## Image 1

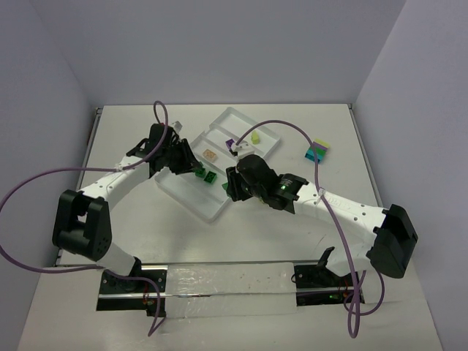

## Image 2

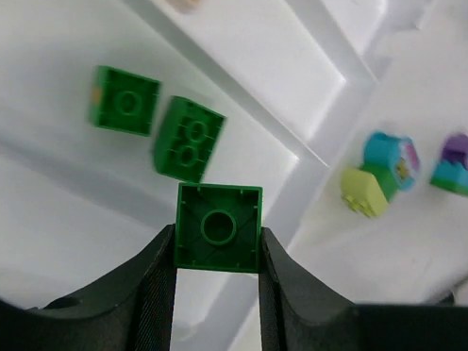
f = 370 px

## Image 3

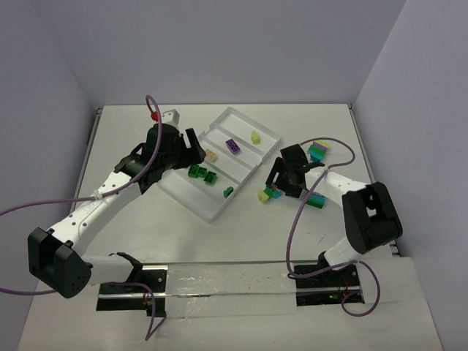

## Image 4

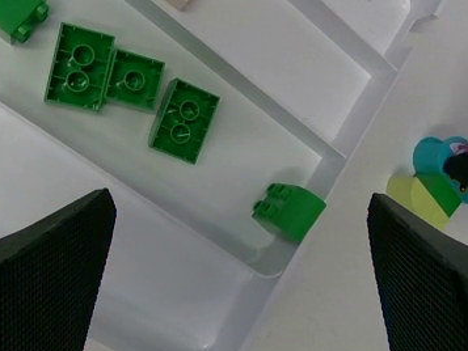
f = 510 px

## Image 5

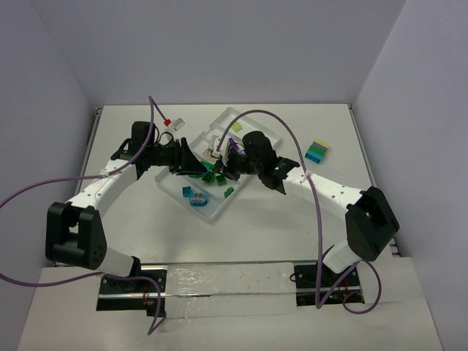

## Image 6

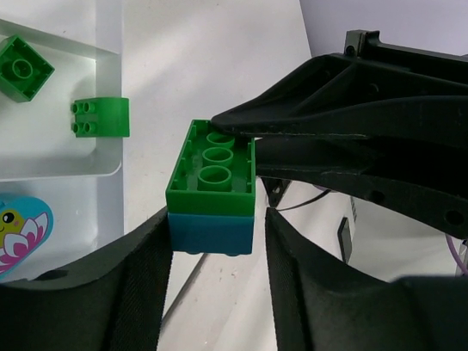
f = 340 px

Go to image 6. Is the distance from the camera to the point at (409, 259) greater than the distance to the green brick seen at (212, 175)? Yes.
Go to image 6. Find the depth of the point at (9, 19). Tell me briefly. Its depth is about 0.238 metres.
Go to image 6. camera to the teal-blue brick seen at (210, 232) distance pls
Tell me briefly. About 0.127 metres.
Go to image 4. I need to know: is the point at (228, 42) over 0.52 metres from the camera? No.
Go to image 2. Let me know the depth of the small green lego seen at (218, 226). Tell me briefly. Roughly 0.139 metres from the viewpoint.
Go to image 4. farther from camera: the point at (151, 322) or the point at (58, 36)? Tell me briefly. I'd go with the point at (151, 322).
